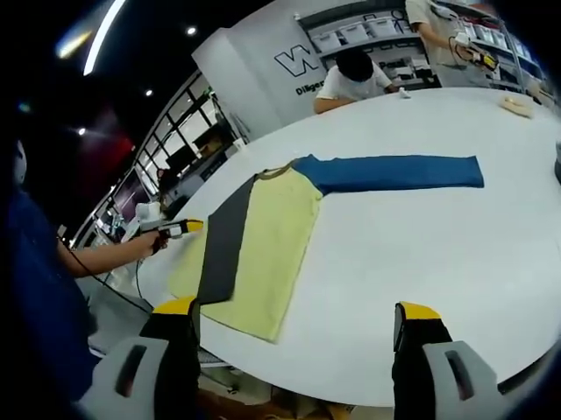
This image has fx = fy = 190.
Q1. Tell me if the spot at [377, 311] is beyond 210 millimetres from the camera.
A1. no

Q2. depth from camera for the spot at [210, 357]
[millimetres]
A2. Roughly 188 millimetres.

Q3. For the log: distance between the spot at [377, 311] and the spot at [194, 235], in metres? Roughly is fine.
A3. Just about 0.51 metres.

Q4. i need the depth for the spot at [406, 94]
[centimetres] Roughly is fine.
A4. The camera is 60 centimetres from the spot at [406, 94].

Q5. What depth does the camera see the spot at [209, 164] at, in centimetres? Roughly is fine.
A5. Roughly 235 centimetres.

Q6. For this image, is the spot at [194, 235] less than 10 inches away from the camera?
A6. no

